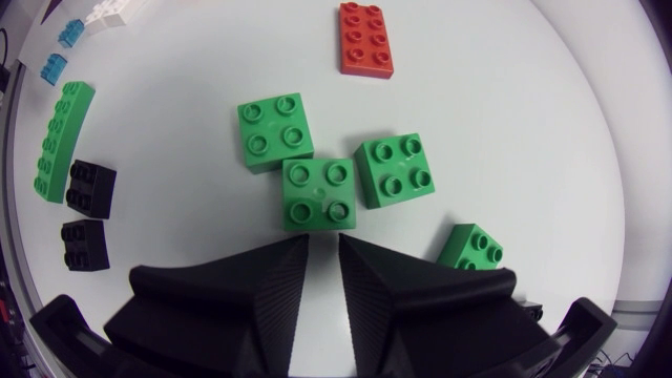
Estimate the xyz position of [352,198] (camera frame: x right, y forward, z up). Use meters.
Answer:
(0.011, 0.103, -0.009)

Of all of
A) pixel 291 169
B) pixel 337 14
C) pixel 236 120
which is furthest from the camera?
pixel 337 14

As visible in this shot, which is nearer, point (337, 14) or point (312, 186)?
point (312, 186)

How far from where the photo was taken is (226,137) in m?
0.121

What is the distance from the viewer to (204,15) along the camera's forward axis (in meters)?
0.136

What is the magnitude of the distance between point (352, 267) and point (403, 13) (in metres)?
0.193

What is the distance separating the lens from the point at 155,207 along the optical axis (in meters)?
0.109

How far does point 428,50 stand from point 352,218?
14.0 cm

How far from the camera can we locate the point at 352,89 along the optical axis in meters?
0.135

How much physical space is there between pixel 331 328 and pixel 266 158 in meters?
0.093

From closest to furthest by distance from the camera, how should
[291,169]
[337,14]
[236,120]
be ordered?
[291,169]
[236,120]
[337,14]

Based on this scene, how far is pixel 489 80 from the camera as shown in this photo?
0.156 metres

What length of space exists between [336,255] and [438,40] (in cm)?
17.7

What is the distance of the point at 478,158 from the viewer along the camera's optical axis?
138 mm

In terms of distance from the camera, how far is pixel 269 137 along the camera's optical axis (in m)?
0.104

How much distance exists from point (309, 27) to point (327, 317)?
0.179m

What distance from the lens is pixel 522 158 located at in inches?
5.74

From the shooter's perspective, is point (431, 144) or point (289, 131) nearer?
point (289, 131)

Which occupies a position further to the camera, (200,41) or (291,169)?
(200,41)

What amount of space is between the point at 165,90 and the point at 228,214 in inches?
3.65

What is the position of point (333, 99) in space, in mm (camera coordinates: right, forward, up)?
(4, 132, 45)

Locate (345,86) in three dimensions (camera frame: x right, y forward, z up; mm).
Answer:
(11, 135, 54)

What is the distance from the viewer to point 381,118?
0.134 meters
